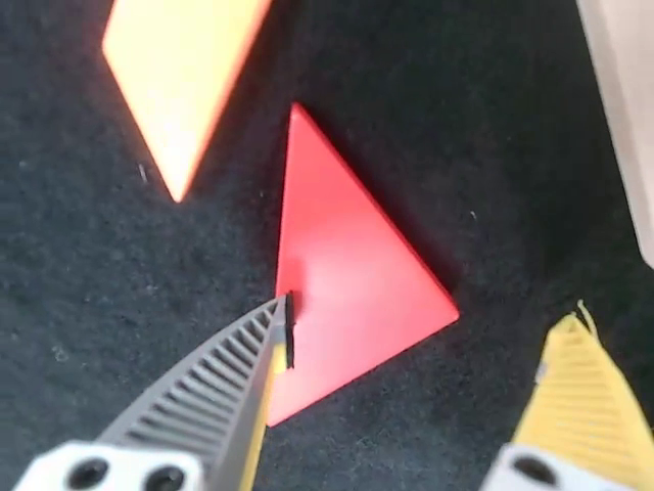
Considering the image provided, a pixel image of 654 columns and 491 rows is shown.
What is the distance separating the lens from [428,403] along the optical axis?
0.15 metres

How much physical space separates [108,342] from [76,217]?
0.04 metres

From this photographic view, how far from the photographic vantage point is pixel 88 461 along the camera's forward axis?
0.07 m

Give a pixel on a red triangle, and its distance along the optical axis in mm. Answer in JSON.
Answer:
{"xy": [347, 277], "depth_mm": 120}

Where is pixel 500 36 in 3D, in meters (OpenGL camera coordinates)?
(0.040, 0.044, -0.102)

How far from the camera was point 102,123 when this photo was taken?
0.368ft

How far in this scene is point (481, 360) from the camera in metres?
0.14

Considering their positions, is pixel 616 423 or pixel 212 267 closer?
pixel 616 423

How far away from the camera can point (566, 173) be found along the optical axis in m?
0.12

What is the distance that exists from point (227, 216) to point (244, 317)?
0.091ft

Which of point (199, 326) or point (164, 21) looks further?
point (199, 326)

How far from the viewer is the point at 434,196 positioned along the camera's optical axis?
0.12 meters

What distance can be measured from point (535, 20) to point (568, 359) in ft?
0.24

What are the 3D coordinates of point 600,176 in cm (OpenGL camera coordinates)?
(7.0, 1.6, -11.6)

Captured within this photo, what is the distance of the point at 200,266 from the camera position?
130 mm

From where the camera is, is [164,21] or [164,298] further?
[164,298]

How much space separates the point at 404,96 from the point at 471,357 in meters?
0.08

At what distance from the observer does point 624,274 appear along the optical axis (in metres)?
0.13

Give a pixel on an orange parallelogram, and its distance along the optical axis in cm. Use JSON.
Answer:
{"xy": [179, 72], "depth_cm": 9.4}
